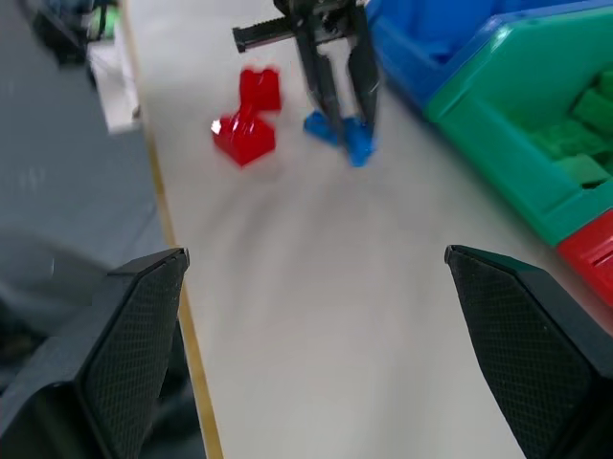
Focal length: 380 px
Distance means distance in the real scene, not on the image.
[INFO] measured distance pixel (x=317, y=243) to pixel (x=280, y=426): 97 mm
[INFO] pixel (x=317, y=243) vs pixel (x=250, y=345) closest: pixel (x=250, y=345)
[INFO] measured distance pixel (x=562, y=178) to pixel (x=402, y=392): 133 mm
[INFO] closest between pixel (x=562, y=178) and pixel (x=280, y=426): pixel (x=280, y=426)
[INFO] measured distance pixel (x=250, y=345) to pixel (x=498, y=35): 225 mm
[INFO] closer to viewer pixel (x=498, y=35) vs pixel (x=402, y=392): pixel (x=402, y=392)
